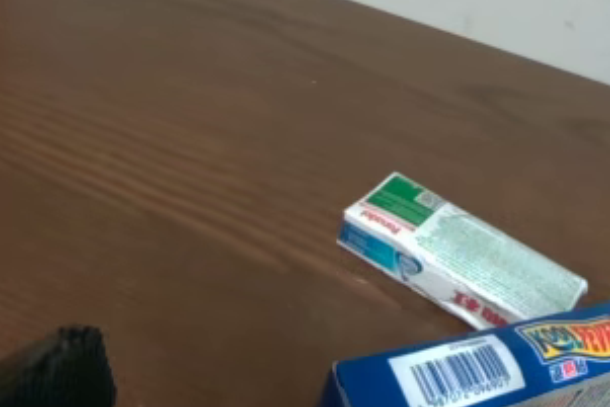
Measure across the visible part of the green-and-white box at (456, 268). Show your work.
Actual span ≈ 5.0 cm
Endpoints: (436, 303), (484, 221)
Span in pixels = sqrt((484 - 436)^2 + (303 - 221)^2) = 95 px
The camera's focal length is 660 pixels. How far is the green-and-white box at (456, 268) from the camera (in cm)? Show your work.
Depth = focal length * actual span / span in pixels = 660 * 5.0 / 95 = 34.7 cm
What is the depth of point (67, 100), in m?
0.40
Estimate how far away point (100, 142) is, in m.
0.37
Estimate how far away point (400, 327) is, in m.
0.32
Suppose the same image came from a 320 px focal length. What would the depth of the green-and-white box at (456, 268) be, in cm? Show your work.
Depth = focal length * actual span / span in pixels = 320 * 5.0 / 95 = 16.8 cm
